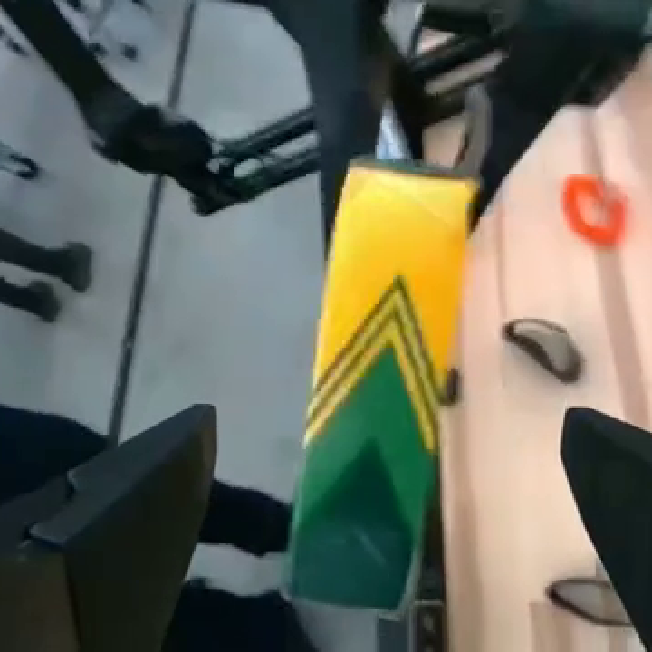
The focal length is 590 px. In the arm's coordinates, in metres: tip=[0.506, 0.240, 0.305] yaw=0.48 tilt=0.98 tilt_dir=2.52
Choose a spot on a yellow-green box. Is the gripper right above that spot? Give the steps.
Yellow-green box: at (381, 364)
Where the gripper would land: (427, 447)
Offset right in the image ~ -0.005 m
Offset up in the image ~ 0.015 m
Image right, in the arm's axes = (cos(yaw), sin(yaw)) = (cos(0.48), sin(0.48)) = (0.887, 0.462)
Image up, in the arm's axes = (-sin(yaw), cos(yaw)) = (-0.462, 0.887)
Move = offset right * image right + offset up * image up = -0.005 * (0.887, 0.462) + 0.015 * (-0.462, 0.887) = (-0.011, 0.011) m
Goal = tip + move = (0.506, 0.240) + (-0.011, 0.011) = (0.495, 0.251) m
Length of the move = sqrt((-0.011)**2 + 0.011**2) = 0.016 m
Lined up (within 0.02 m)? 0.016 < 0.02, so yes
